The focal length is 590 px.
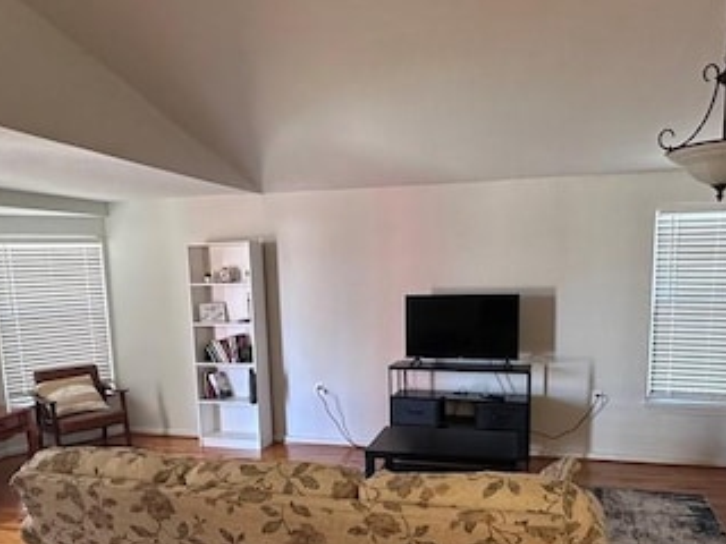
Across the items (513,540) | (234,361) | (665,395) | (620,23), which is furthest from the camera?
(234,361)

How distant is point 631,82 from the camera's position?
322 cm

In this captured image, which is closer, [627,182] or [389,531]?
[389,531]

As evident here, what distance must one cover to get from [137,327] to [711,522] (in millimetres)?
5099

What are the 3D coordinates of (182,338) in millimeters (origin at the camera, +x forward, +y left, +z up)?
(5726, 1729, -689)

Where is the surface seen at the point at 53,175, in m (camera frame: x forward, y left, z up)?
(3.89, 1.93, 0.56)

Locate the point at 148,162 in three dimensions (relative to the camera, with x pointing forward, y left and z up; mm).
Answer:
(3652, 1251, 608)

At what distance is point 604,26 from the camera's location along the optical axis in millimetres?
2816

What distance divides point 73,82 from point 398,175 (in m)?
2.39

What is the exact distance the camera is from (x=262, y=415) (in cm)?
530

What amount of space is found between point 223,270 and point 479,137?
2.63 meters

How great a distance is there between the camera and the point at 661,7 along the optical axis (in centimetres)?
266

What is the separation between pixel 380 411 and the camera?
17.1 ft

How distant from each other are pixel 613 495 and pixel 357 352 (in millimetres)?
2405

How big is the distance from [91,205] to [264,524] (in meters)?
4.53

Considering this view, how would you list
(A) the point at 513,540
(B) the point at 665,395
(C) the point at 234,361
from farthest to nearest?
(C) the point at 234,361 → (B) the point at 665,395 → (A) the point at 513,540

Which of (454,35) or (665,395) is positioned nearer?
(454,35)

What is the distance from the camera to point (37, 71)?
286 cm

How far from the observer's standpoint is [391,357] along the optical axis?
16.9 ft

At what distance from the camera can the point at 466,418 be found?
467 centimetres

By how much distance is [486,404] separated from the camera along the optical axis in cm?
455

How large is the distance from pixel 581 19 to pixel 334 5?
109cm
